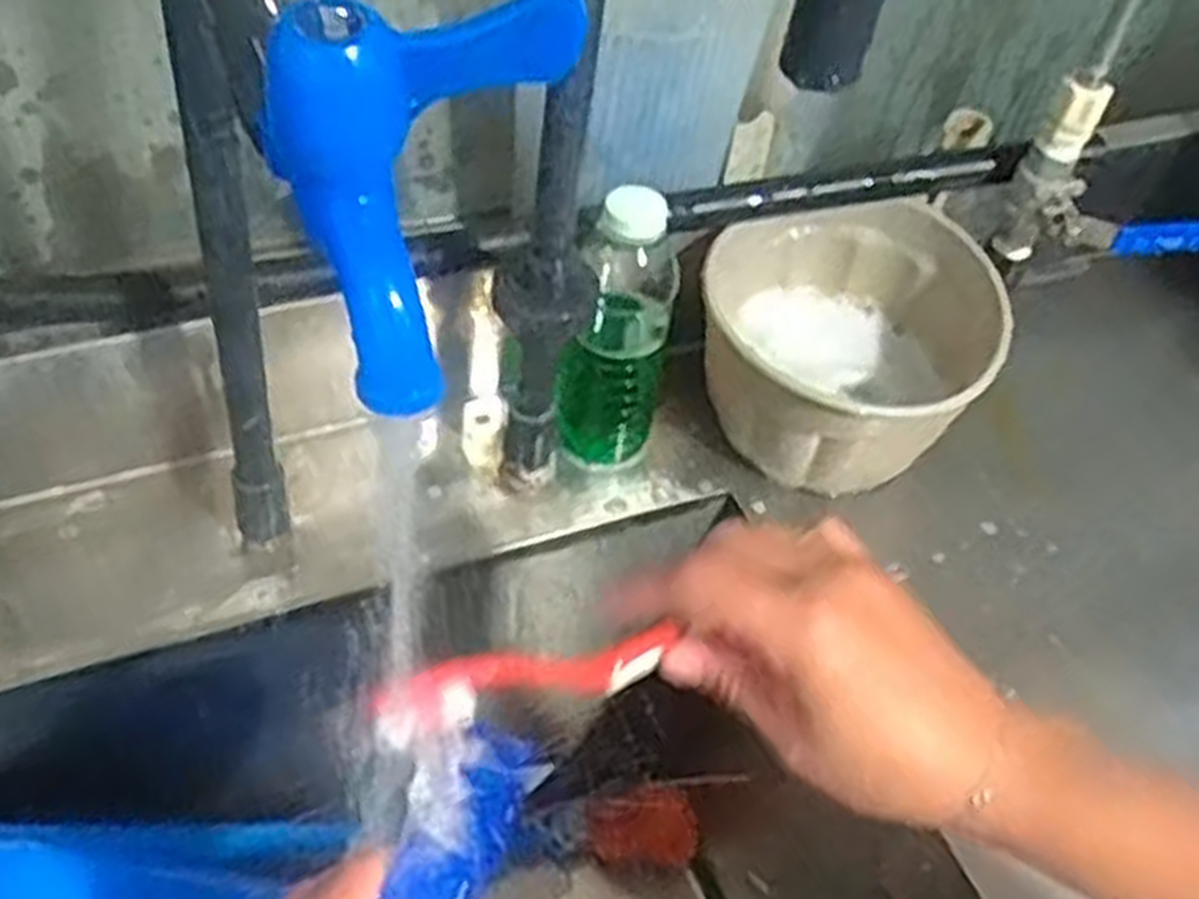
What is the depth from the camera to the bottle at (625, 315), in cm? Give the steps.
Opposite edges: (648, 186), (592, 470)
Physical span across the view: about 15.9 cm
Apparent span = sqrt((648 - 592)^2 + (470 - 186)^2) = 289 px
Focal length: about 1190 px
Depth = focal length * physical span / apparent span = 1190 * 15.9 / 289 = 65.5 cm
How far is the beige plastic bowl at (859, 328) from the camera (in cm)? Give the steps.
Opposite edges: (703, 345), (1012, 343)
Physical span across the view: about 18.1 cm
Apparent span = sqrt((1012 - 703)^2 + (345 - 343)^2) = 309 px
Depth = focal length * physical span / apparent span = 1190 * 18.1 / 309 = 69.7 cm
